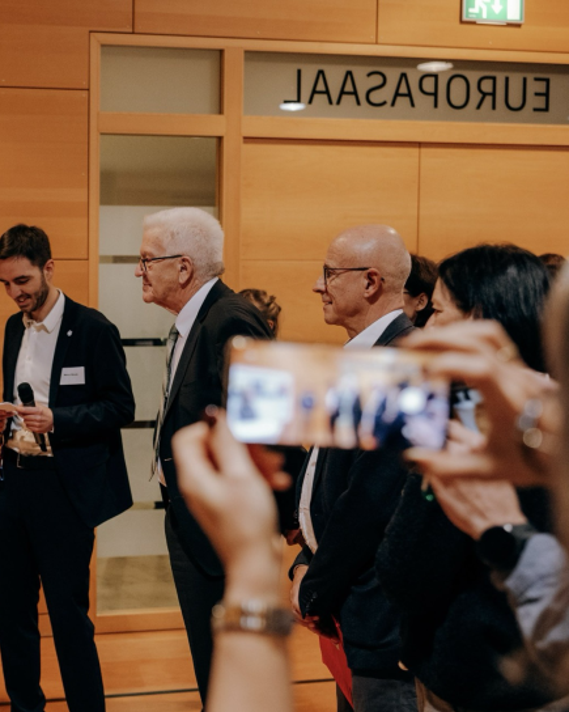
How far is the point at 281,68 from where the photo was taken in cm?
508

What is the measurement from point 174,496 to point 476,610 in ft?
5.99

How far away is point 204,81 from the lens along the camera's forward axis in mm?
4993

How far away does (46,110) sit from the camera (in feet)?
15.7

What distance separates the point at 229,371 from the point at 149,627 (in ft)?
14.0

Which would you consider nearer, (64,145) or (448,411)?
(448,411)

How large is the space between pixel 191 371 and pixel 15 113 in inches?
88.2

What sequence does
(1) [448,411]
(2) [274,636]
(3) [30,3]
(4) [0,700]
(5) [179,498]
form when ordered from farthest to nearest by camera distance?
(3) [30,3]
(4) [0,700]
(5) [179,498]
(1) [448,411]
(2) [274,636]

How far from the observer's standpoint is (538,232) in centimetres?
542

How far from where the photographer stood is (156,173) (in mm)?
4979

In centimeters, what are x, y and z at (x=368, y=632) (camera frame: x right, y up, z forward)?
(20, -66, 229)

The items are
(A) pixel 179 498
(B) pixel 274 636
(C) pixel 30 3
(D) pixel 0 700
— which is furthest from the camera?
(C) pixel 30 3

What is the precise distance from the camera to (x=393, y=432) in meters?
0.96

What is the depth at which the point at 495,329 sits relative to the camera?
0.96 metres

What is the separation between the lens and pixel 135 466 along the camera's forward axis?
5.00m

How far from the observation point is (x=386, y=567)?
163 centimetres

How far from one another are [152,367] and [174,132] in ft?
3.99

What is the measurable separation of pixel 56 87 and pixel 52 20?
33cm

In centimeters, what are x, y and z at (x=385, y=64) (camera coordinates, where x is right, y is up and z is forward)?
(55, 158, 519)

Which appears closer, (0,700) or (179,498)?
(179,498)

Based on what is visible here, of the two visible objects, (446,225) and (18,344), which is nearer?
(18,344)

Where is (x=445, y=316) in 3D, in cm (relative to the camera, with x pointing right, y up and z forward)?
(29, 7, 171)

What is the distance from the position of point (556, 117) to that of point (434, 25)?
88 cm
